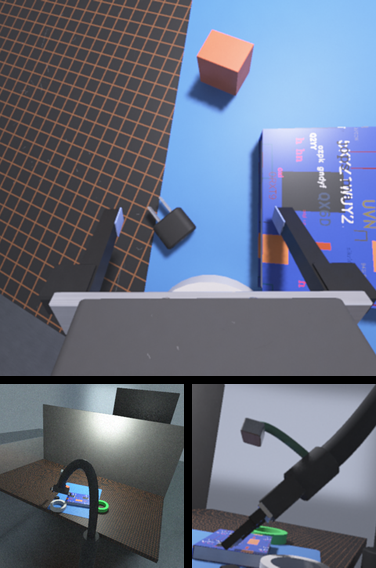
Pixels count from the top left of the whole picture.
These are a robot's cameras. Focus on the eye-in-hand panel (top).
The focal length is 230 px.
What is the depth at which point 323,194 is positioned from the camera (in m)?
0.16

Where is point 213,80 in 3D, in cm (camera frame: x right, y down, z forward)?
(2.2, -9.4, 20.2)

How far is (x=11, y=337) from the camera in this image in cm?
89.0

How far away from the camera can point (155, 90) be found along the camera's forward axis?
223 mm

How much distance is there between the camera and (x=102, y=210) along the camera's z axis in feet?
0.70

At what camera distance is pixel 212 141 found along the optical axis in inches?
8.08

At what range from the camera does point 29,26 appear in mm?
260

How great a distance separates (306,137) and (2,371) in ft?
4.30

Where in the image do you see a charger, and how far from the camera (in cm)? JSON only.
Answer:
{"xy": [172, 225], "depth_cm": 18.2}

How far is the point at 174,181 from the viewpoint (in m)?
0.20

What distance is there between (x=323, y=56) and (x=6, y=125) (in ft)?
1.04

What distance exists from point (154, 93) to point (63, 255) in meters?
0.18

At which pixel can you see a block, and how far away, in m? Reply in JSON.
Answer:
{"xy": [225, 62], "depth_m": 0.178}

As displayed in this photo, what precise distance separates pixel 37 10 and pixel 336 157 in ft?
1.14

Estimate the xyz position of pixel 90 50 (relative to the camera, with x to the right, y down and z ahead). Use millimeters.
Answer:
(-104, -146, 242)

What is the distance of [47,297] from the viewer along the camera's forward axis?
0.320 feet

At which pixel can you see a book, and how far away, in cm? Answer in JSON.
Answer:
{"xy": [350, 206], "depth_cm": 16.0}
